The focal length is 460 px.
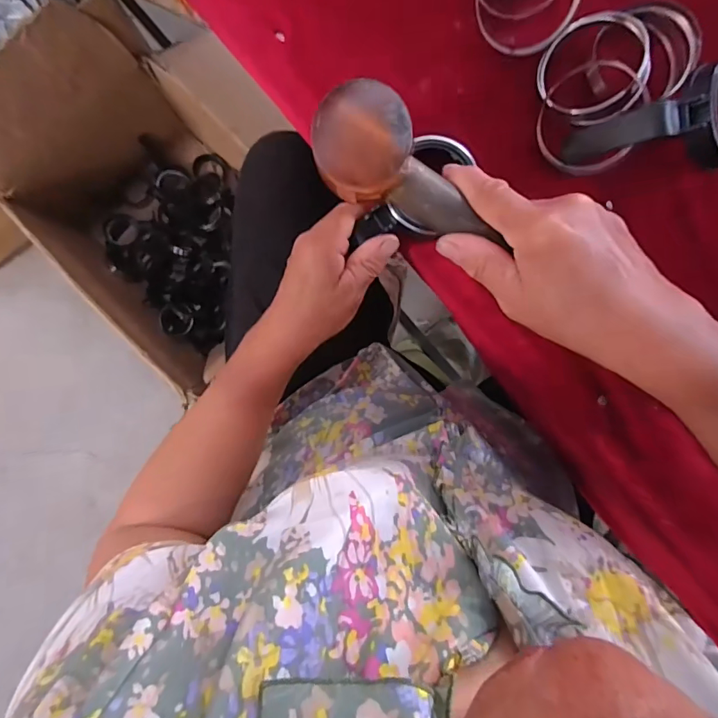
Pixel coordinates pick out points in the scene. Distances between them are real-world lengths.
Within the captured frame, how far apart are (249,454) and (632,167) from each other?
14.31 inches

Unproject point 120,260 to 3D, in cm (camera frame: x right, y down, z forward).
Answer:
(-53.3, -22.1, 104.5)

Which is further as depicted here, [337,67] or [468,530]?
[337,67]

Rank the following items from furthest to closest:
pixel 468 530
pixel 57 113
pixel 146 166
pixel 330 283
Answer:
pixel 146 166, pixel 57 113, pixel 330 283, pixel 468 530

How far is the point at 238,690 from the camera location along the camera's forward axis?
0.646 feet

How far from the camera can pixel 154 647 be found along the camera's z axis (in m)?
0.210

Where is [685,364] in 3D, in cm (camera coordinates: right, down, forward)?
(16.5, 0.2, 23.0)

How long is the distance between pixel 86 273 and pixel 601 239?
96.1cm

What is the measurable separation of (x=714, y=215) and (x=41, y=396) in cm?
136.0

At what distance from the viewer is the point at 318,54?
1.144 ft

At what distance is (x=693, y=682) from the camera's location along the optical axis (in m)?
0.210

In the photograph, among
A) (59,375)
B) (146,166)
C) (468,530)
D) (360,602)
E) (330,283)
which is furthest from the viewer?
(59,375)

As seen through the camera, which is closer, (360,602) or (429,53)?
(360,602)

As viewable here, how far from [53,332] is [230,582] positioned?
1.162 metres

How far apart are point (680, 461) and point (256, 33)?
0.455m

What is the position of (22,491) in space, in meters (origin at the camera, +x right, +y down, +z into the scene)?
(-0.838, 0.330, 1.184)

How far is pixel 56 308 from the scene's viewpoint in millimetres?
1156

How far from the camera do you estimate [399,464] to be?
0.292 metres

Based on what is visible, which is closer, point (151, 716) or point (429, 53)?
point (151, 716)

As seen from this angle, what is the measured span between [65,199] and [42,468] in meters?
0.660

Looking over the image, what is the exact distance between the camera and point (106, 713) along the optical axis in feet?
0.595

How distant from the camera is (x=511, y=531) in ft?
0.925

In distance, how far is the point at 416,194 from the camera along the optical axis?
0.269 metres
